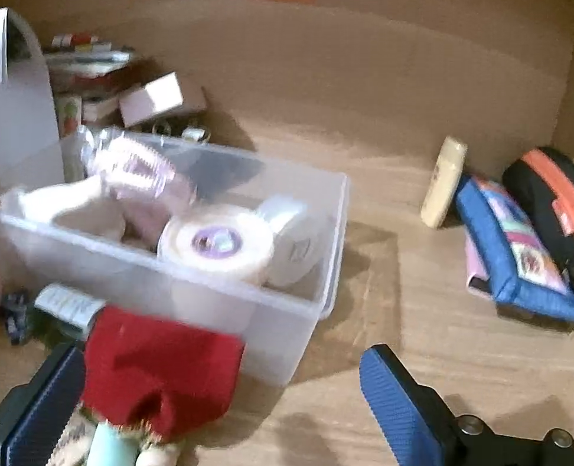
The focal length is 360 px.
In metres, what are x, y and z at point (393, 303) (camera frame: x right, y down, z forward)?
(0.088, 0.056, 0.287)

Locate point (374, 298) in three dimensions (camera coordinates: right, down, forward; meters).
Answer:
(0.073, 0.052, 0.290)

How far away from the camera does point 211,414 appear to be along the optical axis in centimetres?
15.8

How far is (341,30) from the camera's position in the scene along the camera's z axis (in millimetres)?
348

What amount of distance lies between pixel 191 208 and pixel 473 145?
13.54 inches

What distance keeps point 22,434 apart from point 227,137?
0.406 metres

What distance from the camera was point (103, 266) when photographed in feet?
0.605

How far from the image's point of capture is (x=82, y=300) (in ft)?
0.610

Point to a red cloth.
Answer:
[162,370]

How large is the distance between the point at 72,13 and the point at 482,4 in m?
0.489

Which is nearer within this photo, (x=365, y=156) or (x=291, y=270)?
(x=291, y=270)

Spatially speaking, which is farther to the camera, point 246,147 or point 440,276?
point 246,147

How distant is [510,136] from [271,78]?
29.4 centimetres

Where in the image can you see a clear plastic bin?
[286,326]

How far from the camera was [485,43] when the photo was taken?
324mm

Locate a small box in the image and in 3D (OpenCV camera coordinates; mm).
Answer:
(150, 99), at (-134, -139, 338)

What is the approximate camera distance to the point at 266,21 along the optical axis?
35.0 centimetres

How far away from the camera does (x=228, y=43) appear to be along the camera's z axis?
0.368 meters

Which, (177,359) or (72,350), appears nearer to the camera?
(72,350)

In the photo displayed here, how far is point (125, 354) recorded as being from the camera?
0.147 metres

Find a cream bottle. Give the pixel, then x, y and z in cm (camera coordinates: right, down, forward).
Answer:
[443,181], at (17.0, -5.6, 36.8)
